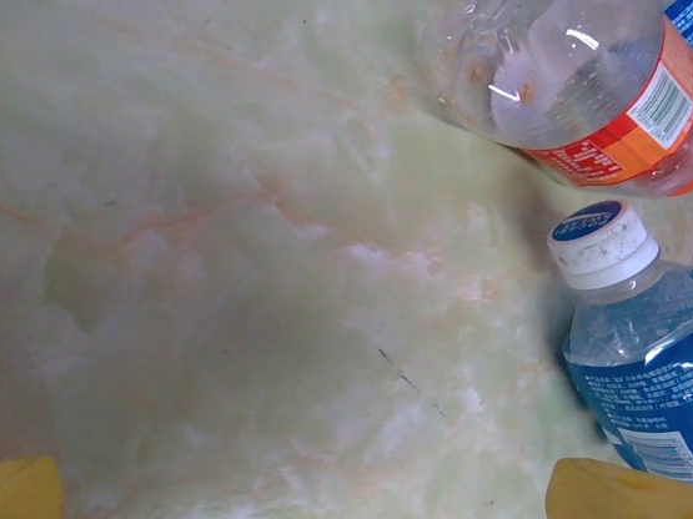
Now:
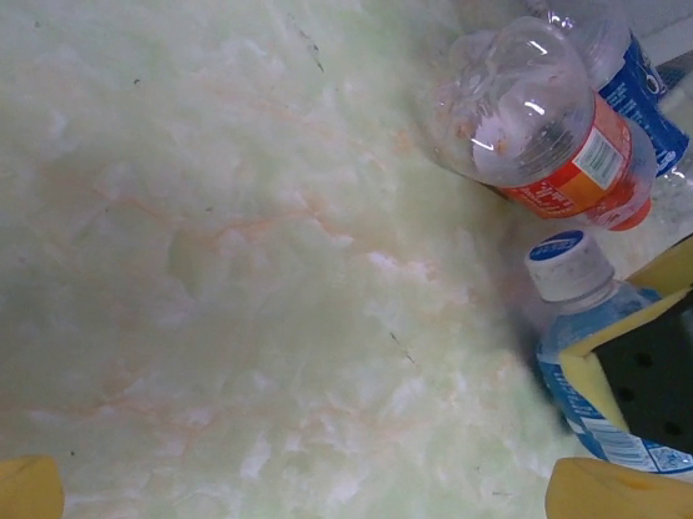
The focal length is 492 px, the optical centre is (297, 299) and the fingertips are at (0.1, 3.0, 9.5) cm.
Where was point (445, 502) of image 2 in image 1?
out of view
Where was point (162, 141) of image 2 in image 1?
[31, 106]
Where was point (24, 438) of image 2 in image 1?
out of view
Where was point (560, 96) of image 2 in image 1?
[616, 20]
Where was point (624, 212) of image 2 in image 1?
[688, 174]
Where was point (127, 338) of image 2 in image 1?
out of view
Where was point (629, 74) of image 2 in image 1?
out of view
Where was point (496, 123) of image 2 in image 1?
[524, 62]
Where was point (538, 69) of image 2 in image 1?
out of view
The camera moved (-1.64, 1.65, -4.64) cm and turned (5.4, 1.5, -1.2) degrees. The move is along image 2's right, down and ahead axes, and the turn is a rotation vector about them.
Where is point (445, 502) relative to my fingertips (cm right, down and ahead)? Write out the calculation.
Match in image 1: out of view, so can't triangulate
Estimated depth ≈ 20.2 cm
Right of the camera = (x - centre x) * depth / focal length = (445 - 297) * 20.2 / 492 = 6.1 cm
Down from the camera = (y - centre y) * depth / focal length = (502 - 299) * 20.2 / 492 = 8.3 cm
From the fingertips = (right, down, depth) - fingertips = (6.1, 8.3, 20.2) - (0.1, 3.0, 9.5) = (6.0, 5.3, 10.7) cm
Is that point where the fingertips would close? no
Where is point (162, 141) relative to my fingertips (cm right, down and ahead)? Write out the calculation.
Match in image 1: (31, 106)
Lens distortion: small
Without the rotation = (31, 106) rotated by (-5.4, -1.5, 1.2) degrees = (27, 150)
Disparity in x = 27 - 162 = -135 px
Pixels from centre = 27 - 297 = -270 px
Depth = (focal length * move right - pixels from centre * move ahead) / disparity = (492 * (-1.64) - (-270) * (-4.64)) / (-135) = (-806.88 - 1252.8) / (-135) = -2059.68 / (-135) = 15.3 cm
Right of the camera = (x - centre x) * depth / focal length = (162 - 297) * 15.3 / 492 = -4.2 cm
Down from the camera = (y - centre y) * depth / focal length = (141 - 299) * 15.3 / 492 = -4.9 cm
From the fingertips = (right, down, depth) - fingertips = (-4.2, -4.9, 15.3) - (0.1, 3.0, 9.5) = (-4.3, -7.9, 5.8) cm
Is that point where the fingertips would close? no
